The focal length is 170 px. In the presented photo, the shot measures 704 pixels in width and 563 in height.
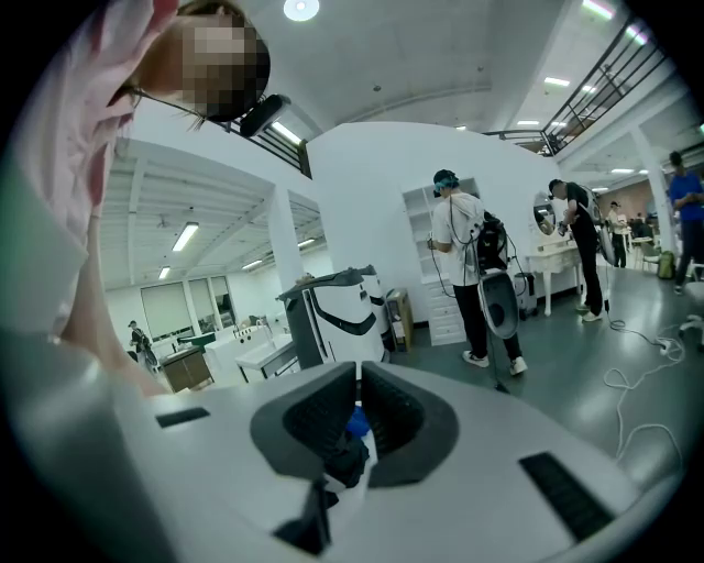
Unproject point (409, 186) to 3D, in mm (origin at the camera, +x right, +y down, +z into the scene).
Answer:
(750, -1300, 2069)

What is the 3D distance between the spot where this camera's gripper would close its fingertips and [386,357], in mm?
1544

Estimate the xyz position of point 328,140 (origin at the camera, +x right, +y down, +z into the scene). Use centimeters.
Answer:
(-48.4, -249.1, 242.8)

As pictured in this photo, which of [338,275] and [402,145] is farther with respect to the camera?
[402,145]

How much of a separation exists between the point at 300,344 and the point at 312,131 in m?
5.15

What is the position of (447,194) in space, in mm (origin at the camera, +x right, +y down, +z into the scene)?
(688, -648, 1079)

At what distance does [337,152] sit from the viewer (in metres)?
2.40

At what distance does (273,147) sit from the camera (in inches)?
79.49

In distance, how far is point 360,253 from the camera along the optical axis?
8.092ft

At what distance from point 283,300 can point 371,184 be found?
6.668ft

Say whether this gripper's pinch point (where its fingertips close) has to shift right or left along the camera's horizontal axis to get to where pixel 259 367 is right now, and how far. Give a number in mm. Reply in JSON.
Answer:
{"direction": "left", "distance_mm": 827}

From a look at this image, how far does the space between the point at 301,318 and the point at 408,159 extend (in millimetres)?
2460

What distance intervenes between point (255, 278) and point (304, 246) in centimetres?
210.9

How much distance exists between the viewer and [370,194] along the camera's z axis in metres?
2.29

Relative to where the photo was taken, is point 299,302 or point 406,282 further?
point 406,282

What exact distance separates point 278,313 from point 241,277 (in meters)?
1.83

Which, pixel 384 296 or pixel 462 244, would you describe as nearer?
pixel 462 244

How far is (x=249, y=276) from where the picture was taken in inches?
207.13

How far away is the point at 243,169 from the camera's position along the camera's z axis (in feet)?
4.39

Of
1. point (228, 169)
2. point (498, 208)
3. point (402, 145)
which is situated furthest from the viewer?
point (402, 145)

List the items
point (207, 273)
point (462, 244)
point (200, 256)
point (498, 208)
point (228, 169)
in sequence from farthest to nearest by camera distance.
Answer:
point (207, 273)
point (200, 256)
point (498, 208)
point (228, 169)
point (462, 244)

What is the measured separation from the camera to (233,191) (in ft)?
6.21

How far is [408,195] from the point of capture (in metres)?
1.92

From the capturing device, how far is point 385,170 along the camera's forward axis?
216.1 centimetres

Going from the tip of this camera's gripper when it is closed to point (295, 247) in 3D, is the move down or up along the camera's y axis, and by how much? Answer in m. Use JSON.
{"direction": "up", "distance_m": 0.444}

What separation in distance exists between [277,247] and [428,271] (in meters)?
1.87

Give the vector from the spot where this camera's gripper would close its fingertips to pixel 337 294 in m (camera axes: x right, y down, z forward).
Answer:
(-0.123, 0.046, 1.059)
